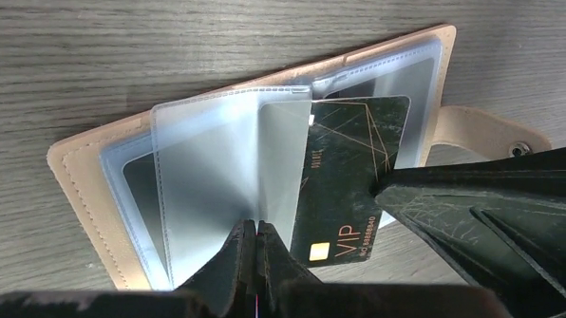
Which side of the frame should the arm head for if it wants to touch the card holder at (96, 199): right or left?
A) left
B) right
A) left
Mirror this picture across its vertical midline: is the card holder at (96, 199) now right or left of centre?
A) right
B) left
A) right
